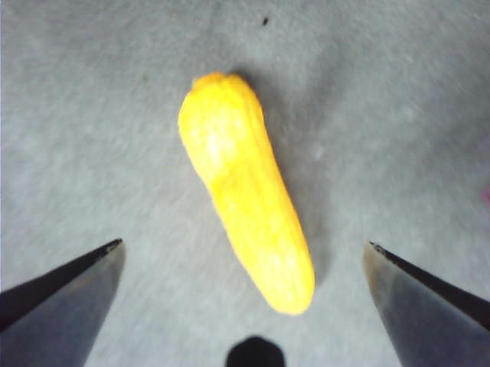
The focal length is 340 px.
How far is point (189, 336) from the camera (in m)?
0.228
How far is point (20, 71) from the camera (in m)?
0.208
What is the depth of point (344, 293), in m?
0.215
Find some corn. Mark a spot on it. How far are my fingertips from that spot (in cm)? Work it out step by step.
Where the fingertips would meet: pixel (250, 249), depth ~ 13.4 cm
Corn: pixel (245, 199), depth ~ 17.3 cm
Ahead = object depth - fingertip depth = 17.3 - 13.4 = 3.9 cm
Right of the fingertips ~ -0.3 cm
Down from the fingertips ~ -1.7 cm
Distance = sqrt(ahead**2 + right**2 + down**2) = sqrt(3.9**2 + (-0.3)**2 + (-1.7)**2) = 4.3 cm
